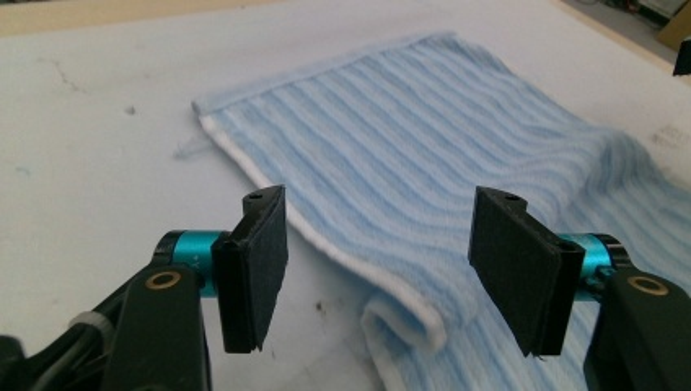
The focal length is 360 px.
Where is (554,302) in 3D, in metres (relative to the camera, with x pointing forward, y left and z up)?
(0.069, -0.041, -0.021)

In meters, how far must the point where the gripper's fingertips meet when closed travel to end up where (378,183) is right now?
0.10

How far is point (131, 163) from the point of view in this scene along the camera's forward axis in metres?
0.18

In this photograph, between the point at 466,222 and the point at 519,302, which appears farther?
the point at 466,222

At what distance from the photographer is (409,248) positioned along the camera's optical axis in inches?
7.24

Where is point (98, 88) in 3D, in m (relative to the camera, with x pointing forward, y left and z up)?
(0.209, 0.147, 0.064)

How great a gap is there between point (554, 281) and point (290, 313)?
4.36 inches

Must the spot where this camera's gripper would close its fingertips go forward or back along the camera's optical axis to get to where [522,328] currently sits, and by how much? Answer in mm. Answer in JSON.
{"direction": "back", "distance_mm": 38}

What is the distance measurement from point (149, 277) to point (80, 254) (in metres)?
0.11

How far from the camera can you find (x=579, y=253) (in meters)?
0.07

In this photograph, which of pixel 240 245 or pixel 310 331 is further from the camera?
pixel 310 331

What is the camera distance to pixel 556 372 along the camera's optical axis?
6.06 inches

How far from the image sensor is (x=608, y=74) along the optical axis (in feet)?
1.20

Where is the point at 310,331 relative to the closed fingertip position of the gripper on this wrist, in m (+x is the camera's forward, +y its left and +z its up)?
(0.035, 0.024, -0.050)

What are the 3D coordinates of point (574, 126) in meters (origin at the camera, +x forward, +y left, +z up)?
(0.289, -0.188, 0.057)

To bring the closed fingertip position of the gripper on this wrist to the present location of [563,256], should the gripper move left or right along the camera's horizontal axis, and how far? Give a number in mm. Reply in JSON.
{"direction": "right", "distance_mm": 32}

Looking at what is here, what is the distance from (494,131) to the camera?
0.864ft

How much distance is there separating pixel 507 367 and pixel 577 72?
329 millimetres

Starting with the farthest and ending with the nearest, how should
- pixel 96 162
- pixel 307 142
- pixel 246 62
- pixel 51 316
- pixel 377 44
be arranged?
pixel 377 44
pixel 246 62
pixel 307 142
pixel 96 162
pixel 51 316

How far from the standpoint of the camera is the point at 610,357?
6.3 cm

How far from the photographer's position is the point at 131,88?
21.4 cm

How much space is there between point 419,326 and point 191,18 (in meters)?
0.27

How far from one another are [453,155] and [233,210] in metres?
0.15

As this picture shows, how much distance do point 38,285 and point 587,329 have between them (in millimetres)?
242

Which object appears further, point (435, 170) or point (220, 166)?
point (435, 170)

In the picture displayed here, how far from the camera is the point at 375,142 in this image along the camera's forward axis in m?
0.23

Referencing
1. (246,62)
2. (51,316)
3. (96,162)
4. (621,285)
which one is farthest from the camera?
(246,62)
